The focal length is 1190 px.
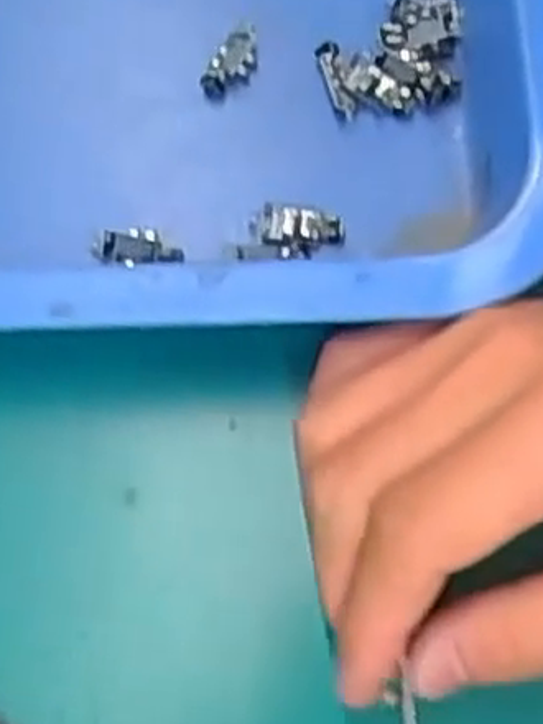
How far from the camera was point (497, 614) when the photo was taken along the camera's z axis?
0.908ft

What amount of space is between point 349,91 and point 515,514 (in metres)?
0.15

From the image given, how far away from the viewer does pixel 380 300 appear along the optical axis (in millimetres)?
299

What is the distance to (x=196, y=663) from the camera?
1.222ft

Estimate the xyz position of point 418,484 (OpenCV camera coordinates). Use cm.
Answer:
(3.2, 2.6, 26.2)

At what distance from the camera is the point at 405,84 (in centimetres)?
35.5

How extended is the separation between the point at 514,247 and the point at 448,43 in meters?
0.09

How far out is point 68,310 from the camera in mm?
301

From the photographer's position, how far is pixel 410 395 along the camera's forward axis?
0.28m

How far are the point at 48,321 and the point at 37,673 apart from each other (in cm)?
12.0

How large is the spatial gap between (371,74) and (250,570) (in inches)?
6.12

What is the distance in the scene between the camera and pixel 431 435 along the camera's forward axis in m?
0.27

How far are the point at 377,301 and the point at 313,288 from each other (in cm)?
1.6

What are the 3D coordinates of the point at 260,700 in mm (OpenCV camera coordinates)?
(-3, 100, 373)

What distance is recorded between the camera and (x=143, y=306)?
299 mm

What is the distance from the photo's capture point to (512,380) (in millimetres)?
268

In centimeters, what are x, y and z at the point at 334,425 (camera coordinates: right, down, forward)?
(1.5, 1.5, 28.7)
